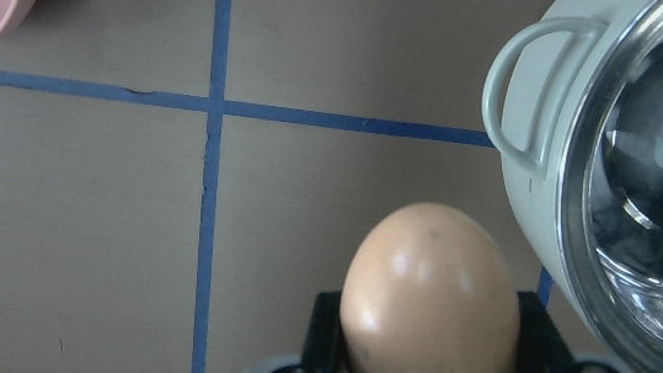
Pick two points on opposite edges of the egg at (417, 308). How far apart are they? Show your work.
Physical size ≈ 4.4 cm
Opposite edges: (341, 308), (518, 308)
Size in pixels = 518 − 341 = 177 px
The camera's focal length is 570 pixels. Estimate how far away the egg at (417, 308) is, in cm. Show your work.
Distance from the camera = focal length × physical size / size in pixels = 570 × 4.4 / 177 = 14.2 cm
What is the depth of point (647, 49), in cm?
23.7
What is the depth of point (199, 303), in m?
0.410
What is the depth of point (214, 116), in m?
0.379
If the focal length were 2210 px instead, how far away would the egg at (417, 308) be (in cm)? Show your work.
Distance from the camera = focal length × physical size / size in pixels = 2210 × 4.4 / 177 = 54.9 cm
